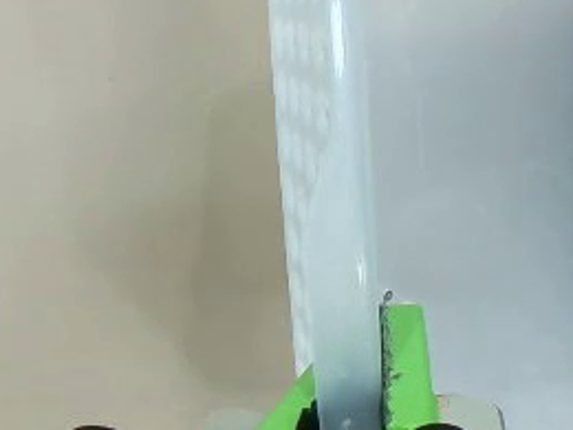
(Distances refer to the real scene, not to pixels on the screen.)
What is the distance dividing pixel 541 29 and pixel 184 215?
0.406 feet

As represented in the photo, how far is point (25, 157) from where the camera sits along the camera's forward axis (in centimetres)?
23.0

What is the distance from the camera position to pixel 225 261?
9.71 inches

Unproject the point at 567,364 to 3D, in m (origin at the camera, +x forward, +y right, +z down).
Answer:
(0.272, 0.100, 0.055)

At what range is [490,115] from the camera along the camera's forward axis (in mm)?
240

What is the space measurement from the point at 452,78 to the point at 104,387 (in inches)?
5.84

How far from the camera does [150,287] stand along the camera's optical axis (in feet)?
0.81

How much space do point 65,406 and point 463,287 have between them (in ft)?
0.45

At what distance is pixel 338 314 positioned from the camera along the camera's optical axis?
0.14 metres

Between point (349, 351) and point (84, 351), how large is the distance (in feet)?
0.45

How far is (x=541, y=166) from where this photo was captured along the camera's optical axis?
247 millimetres

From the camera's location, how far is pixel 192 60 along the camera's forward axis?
22.8cm

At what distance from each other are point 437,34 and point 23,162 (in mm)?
130

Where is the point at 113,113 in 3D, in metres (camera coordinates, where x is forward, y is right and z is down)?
(0.230, -0.051, -0.029)

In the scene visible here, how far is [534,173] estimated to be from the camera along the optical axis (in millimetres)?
247

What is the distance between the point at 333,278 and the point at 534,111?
131 mm

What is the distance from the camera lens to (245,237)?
0.24 m

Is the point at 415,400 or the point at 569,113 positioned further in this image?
the point at 569,113

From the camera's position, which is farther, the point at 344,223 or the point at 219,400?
the point at 219,400

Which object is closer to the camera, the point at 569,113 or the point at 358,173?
the point at 358,173

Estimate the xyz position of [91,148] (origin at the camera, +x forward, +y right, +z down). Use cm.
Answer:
(23.2, -5.8, -1.9)
